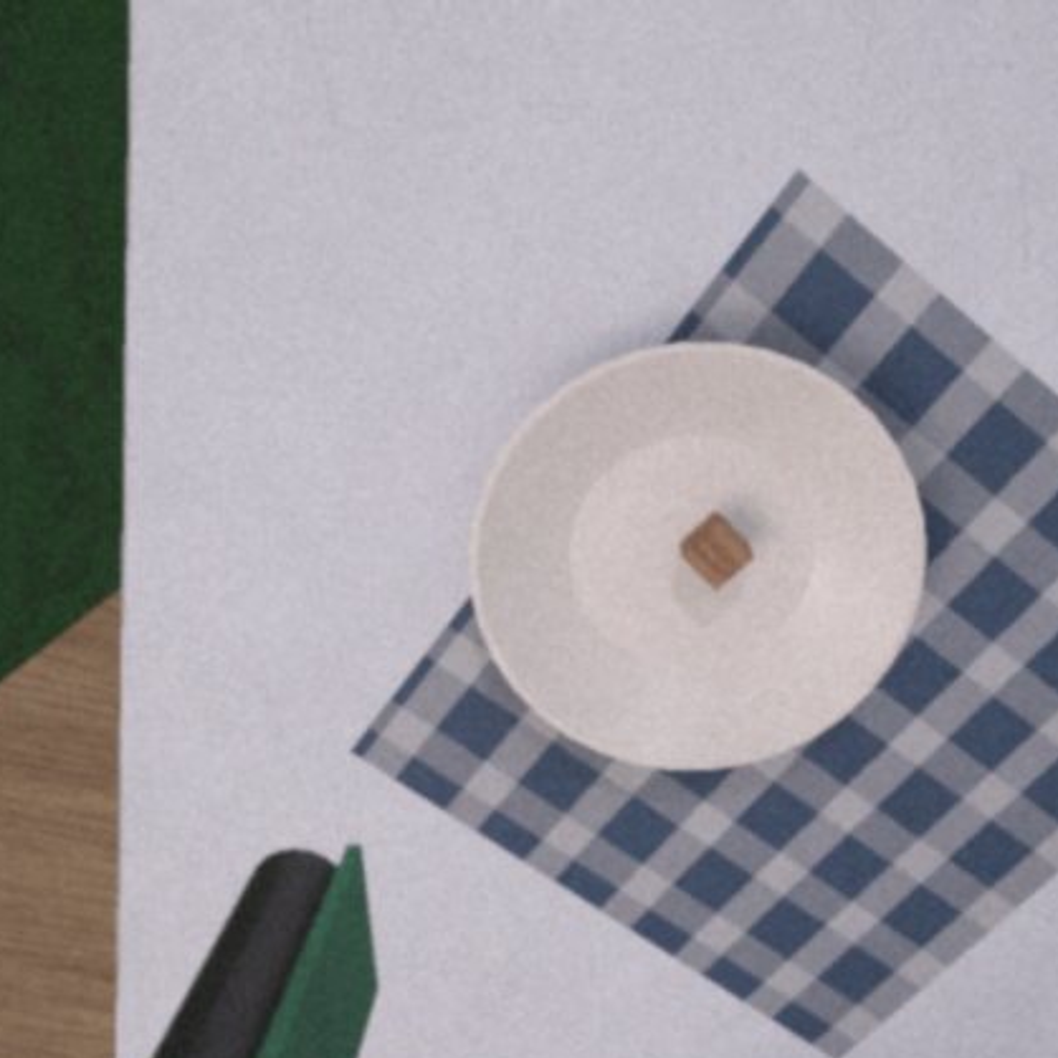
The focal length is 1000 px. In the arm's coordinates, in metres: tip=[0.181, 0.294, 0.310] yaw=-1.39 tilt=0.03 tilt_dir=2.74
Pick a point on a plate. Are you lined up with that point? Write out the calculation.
Plate: at (623, 580)
Spot straight below the gripper: (658, 379)
Offset right in the picture ~ -0.013 m
Offset up in the picture ~ -0.080 m
Picture right, in the arm's axes = (cos(yaw), sin(yaw)) = (cos(-1.39), sin(-1.39)) = (0.180, -0.984)
Picture up, in the arm's axes = (-sin(yaw), cos(yaw)) = (0.984, 0.180)
Move = offset right * picture right + offset up * picture up = -0.013 * (0.180, -0.984) + (-0.080) * (0.984, 0.180) = (-0.081, -0.002) m
Target = tip + move = (0.181, 0.294) + (-0.081, -0.002) = (0.100, 0.292) m
Distance to move = sqrt((-0.081)**2 + (-0.002)**2) = 0.081 m
Lined up (within 0.02 m)? 0.081 >= 0.02, so no
